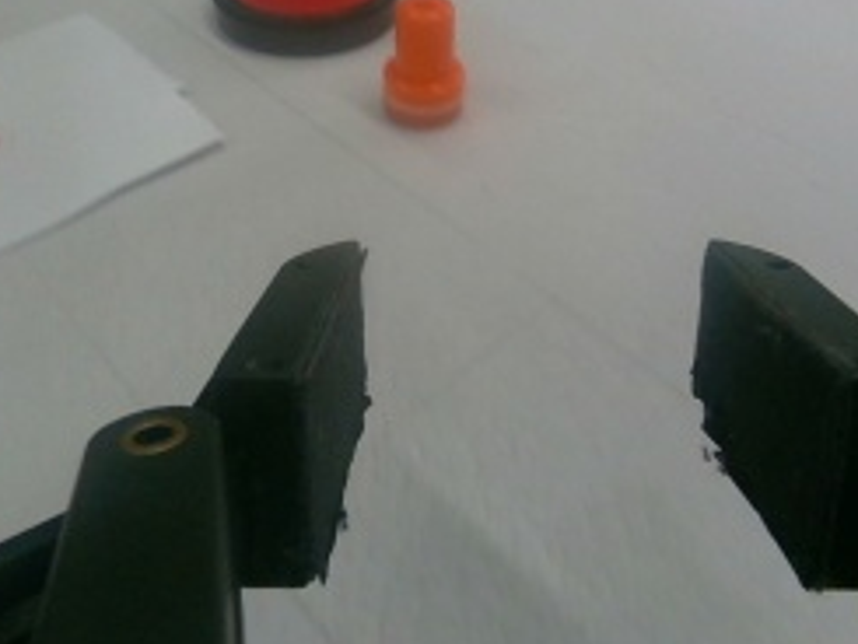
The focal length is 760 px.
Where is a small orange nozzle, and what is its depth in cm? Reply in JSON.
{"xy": [421, 75], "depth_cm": 23.3}
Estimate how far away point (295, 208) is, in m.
0.21
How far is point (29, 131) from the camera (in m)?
0.23
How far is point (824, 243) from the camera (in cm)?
21.5
